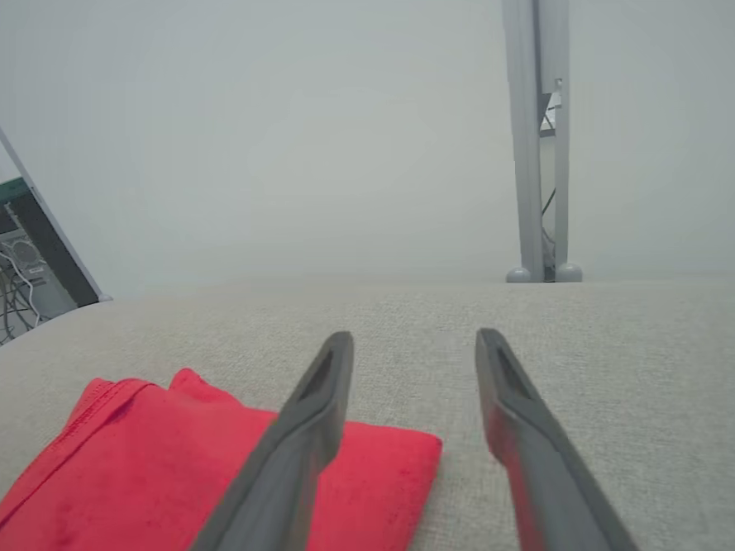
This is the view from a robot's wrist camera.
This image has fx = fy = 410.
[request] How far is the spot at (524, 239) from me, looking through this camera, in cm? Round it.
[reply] Roughly 63 cm from the viewpoint.
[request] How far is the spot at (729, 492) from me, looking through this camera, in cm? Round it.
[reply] Roughly 15 cm from the viewpoint.
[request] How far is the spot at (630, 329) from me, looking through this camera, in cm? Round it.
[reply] Roughly 26 cm from the viewpoint.
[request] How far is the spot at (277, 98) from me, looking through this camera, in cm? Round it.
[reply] Roughly 68 cm from the viewpoint.
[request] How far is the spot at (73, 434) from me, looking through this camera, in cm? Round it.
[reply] Roughly 23 cm from the viewpoint.
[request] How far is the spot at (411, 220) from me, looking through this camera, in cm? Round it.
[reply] Roughly 68 cm from the viewpoint.
